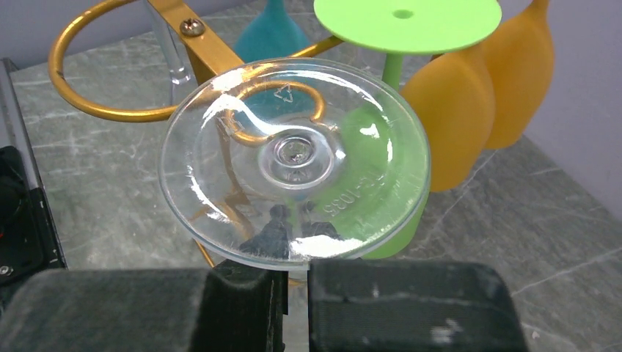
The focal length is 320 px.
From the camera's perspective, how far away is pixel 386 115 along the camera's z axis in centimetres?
9.7

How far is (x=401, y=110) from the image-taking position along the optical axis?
0.318 ft

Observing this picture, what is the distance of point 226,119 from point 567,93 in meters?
0.571

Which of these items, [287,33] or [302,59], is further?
[287,33]

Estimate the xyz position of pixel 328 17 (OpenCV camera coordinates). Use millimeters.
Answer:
(5, -63, 128)

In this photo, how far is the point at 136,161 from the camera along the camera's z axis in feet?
1.530

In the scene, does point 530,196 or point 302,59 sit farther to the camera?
point 530,196

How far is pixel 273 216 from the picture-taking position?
0.277ft

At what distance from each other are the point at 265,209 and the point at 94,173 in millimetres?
475

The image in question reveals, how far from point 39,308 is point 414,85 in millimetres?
234

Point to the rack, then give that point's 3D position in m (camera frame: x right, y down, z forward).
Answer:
[191,37], at (-0.051, -0.056, 0.128)

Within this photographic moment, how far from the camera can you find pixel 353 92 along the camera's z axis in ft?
0.330

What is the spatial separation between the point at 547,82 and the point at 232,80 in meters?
0.275

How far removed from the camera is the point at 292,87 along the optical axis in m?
0.102

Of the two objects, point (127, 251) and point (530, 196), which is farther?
point (530, 196)

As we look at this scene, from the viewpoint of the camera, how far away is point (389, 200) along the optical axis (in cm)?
8.7

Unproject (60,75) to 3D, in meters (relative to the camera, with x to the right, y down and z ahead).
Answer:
(-0.091, -0.035, 0.112)

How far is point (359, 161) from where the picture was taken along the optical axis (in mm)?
93
